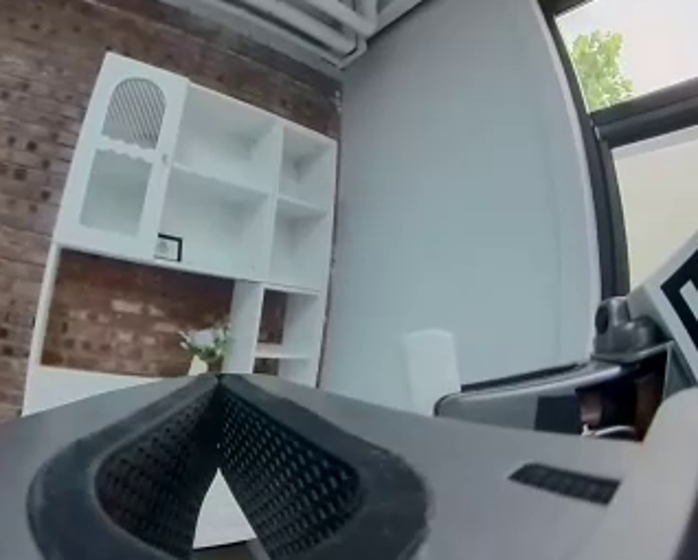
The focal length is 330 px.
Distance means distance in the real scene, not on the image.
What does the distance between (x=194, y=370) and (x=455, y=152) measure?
1.352m

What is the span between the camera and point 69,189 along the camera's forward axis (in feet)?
2.125

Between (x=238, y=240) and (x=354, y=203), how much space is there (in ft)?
2.379

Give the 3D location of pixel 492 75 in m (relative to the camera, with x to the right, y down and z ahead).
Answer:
(0.656, -0.790, 1.274)

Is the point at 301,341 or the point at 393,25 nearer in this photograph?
the point at 301,341

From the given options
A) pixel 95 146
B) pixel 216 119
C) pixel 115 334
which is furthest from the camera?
pixel 216 119

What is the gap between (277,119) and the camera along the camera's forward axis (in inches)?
46.47

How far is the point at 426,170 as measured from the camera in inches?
59.00

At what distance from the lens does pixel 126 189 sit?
0.780 metres

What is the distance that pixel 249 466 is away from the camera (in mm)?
90

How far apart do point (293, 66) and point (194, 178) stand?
110.2cm

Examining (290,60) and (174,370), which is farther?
(290,60)

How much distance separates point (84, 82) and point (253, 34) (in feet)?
3.208

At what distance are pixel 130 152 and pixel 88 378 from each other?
790mm

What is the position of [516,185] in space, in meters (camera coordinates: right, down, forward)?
(0.632, -0.314, 1.233)

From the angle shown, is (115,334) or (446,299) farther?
(446,299)

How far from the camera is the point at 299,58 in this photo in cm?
166.7

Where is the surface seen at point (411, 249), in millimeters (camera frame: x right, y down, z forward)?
(274, -129, 1529)

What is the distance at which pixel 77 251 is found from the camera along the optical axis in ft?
2.947

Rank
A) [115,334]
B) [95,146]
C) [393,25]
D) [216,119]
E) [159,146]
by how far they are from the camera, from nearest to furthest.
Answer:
[95,146]
[159,146]
[115,334]
[216,119]
[393,25]

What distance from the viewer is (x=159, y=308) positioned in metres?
1.142

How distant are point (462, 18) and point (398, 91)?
47.2 centimetres

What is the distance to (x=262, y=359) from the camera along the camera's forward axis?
142.6 centimetres
